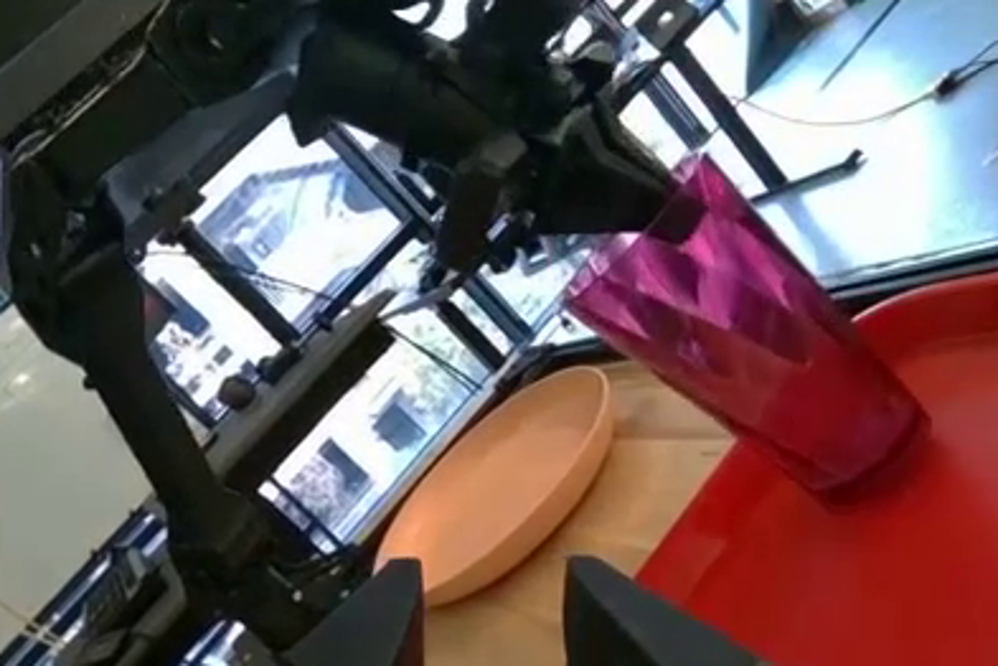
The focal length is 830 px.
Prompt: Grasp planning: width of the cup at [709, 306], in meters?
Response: 0.070 meters.

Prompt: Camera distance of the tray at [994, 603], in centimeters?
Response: 29.3 centimeters.

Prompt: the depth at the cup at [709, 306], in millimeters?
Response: 336 millimeters.

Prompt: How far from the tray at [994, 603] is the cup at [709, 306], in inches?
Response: 5.9 inches.

